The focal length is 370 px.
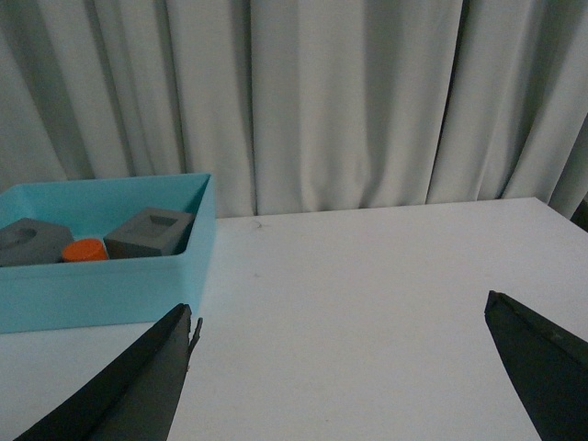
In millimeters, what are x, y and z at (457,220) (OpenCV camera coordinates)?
(290, -9, 651)

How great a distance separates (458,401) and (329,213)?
39.1 cm

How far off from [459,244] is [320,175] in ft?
0.849

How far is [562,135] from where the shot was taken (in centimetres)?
63.5

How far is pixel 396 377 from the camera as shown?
1.255 ft

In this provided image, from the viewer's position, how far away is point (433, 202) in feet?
2.319

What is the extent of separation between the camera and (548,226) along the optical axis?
625 millimetres

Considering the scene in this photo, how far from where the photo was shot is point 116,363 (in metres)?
0.075

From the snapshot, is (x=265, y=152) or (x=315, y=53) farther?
(x=265, y=152)

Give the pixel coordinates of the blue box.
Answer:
(100,289)

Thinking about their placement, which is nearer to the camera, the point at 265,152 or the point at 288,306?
the point at 288,306

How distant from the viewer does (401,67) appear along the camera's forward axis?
553 millimetres

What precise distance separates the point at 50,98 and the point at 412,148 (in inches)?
23.06

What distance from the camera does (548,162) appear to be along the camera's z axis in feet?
2.197

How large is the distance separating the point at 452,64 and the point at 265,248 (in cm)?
41.6

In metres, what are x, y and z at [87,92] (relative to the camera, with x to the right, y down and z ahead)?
(-0.303, -0.195, 0.532)

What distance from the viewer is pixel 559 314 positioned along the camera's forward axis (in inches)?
17.85
